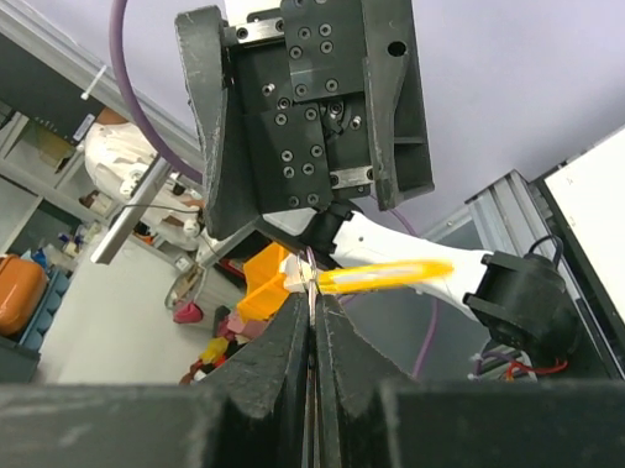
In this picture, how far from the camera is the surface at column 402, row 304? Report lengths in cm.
77.7
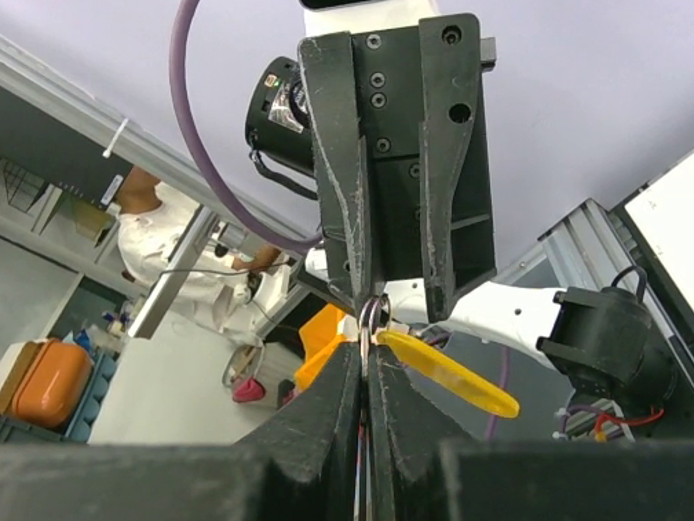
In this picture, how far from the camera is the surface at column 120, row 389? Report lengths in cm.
247.3
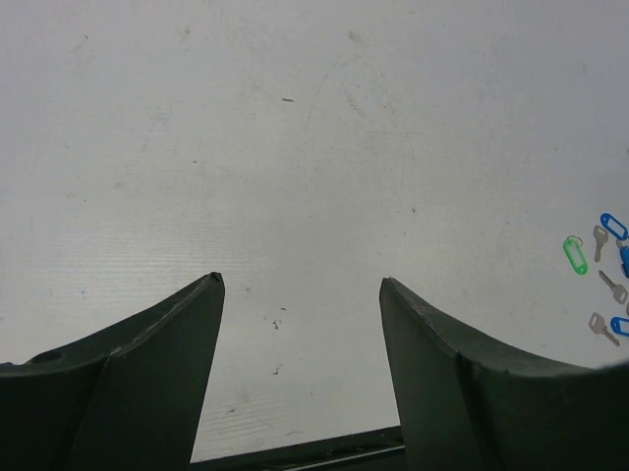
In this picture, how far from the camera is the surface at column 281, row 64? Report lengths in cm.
42.7
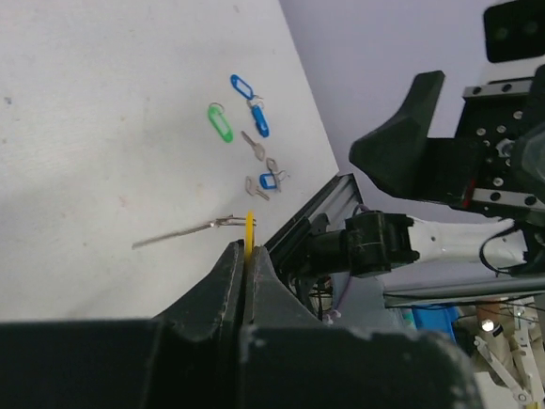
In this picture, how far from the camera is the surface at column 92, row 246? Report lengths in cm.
27.8
